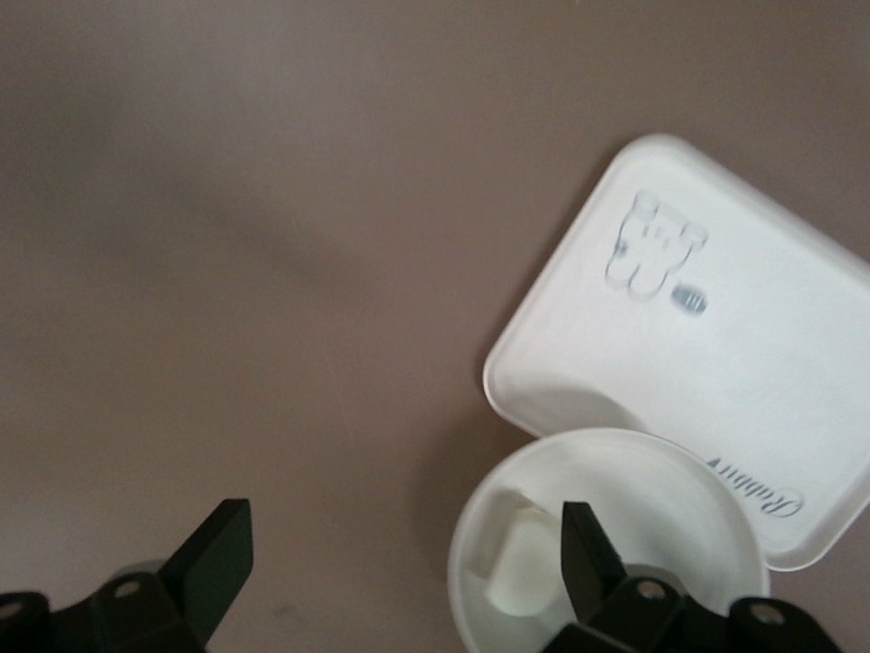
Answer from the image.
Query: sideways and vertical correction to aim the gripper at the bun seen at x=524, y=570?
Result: right: 0.070 m; down: 0.124 m
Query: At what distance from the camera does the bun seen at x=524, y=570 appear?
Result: about 0.372 m
